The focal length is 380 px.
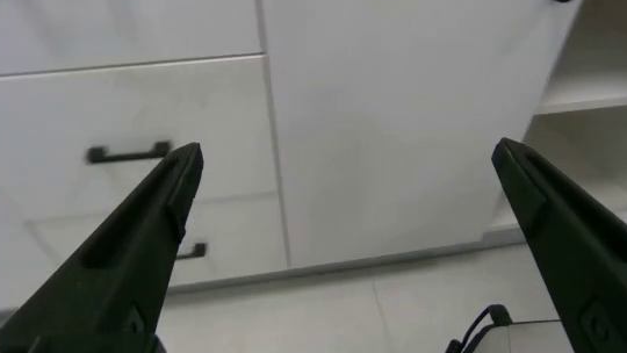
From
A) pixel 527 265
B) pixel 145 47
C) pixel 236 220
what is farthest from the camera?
pixel 527 265

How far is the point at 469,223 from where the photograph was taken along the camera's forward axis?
0.724m

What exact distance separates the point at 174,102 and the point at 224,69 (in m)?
0.079

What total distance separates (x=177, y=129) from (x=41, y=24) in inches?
6.92

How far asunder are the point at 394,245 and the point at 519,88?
0.352 metres

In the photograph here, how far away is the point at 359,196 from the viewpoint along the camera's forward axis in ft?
2.070

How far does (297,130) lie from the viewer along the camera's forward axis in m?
0.530

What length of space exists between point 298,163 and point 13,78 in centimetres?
35.7

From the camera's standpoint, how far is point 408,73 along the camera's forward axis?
0.496 metres

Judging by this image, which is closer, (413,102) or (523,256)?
(413,102)

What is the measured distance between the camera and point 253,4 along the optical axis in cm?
41.7

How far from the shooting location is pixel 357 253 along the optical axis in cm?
73.0

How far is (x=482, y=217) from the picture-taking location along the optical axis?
717 mm

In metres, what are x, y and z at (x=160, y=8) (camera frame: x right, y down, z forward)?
(-0.163, -0.179, 0.410)

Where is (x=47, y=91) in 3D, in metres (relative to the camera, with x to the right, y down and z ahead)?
(-0.314, -0.101, 0.455)

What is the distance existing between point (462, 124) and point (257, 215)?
350 mm

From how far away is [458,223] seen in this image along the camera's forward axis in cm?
71.6

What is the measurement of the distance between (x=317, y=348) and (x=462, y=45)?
23.37 inches

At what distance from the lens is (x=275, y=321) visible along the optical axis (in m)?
0.778

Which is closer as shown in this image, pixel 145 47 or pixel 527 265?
pixel 145 47

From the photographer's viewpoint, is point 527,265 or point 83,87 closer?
point 83,87

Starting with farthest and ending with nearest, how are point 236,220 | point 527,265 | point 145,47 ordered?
point 527,265
point 236,220
point 145,47

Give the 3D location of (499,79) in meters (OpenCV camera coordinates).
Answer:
(0.258, -0.135, 0.522)
